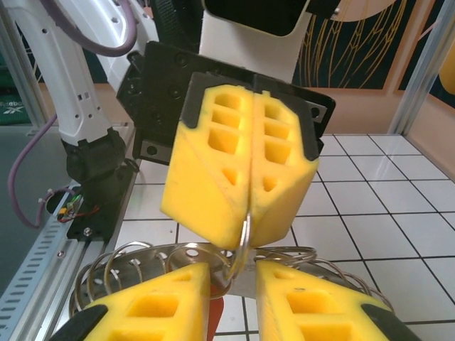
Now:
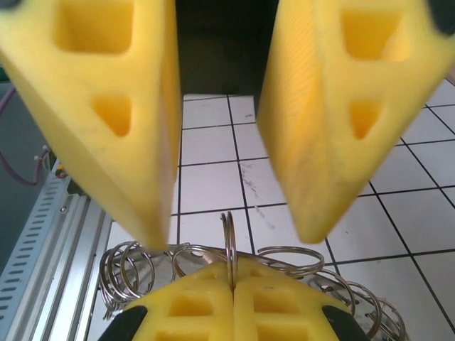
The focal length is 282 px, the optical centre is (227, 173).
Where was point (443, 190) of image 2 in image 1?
[425, 260]
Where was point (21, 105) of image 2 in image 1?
[32, 148]
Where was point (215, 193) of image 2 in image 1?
hidden
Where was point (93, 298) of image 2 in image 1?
out of view
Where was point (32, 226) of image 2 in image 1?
[26, 269]
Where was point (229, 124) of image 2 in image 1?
hidden
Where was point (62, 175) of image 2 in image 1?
[64, 219]
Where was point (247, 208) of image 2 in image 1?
hidden
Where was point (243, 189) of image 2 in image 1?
hidden
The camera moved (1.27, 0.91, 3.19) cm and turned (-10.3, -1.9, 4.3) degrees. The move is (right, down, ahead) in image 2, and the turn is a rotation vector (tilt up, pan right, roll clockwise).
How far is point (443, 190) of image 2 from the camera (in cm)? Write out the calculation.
In image 1: (425, 260)
Lens distortion: small
With the camera's turn undone = (425, 260) rotated by (10.3, 1.9, -4.3) degrees = (436, 193)
Disparity in x = 436 - 443 = -7 px, too small to triangulate
Estimated depth ≈ 42.5 cm
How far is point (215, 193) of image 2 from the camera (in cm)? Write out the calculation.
In image 1: hidden, so can't triangulate
Estimated depth ≈ 43.8 cm
